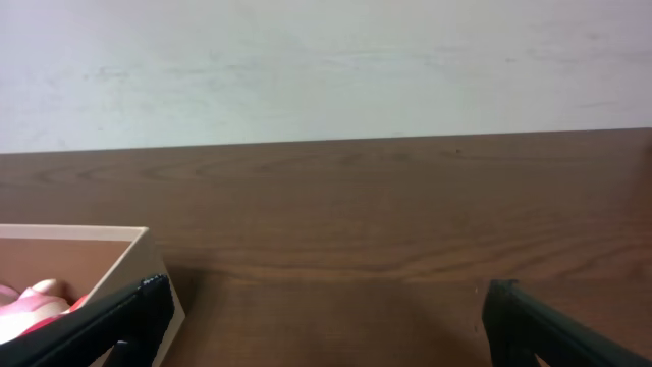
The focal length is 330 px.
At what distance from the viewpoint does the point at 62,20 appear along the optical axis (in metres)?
0.532

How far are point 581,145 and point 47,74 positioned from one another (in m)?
0.923

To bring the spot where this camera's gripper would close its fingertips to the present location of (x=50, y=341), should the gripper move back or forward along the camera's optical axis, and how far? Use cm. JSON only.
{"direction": "back", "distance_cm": 3.7}

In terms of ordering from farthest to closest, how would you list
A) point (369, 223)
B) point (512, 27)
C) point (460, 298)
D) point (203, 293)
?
point (512, 27) > point (369, 223) > point (203, 293) > point (460, 298)

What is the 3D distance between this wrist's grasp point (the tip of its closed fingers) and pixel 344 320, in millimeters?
208

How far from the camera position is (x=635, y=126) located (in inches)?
23.06

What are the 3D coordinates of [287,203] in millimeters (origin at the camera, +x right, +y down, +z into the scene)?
(-47, 29, 446)

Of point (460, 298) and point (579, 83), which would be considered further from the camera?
point (579, 83)

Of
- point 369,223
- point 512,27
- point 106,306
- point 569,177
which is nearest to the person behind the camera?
point 106,306

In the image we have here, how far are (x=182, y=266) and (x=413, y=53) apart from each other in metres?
0.462

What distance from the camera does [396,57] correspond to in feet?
1.781

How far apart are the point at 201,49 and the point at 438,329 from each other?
530 millimetres

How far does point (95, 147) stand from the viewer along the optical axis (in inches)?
25.41

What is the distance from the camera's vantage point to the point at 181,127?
2.028 ft

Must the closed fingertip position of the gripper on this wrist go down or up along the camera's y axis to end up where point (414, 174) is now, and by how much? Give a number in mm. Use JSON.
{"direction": "up", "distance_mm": 46}

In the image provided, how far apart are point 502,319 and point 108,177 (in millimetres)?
607

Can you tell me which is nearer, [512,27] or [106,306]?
[106,306]

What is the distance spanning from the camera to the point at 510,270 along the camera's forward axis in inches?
12.59

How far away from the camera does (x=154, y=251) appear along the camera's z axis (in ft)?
0.835

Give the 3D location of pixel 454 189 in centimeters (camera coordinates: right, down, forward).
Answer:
(18.1, 1.0, 45.2)

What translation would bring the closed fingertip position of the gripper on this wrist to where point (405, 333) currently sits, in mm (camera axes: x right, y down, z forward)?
(68, 89, 175)

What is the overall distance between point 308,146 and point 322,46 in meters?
0.171

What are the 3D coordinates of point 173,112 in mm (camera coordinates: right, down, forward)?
(-273, -127, 604)

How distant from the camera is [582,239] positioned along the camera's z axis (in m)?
0.352

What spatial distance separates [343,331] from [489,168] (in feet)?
1.148

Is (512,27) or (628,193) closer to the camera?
(628,193)

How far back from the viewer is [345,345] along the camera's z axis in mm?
264
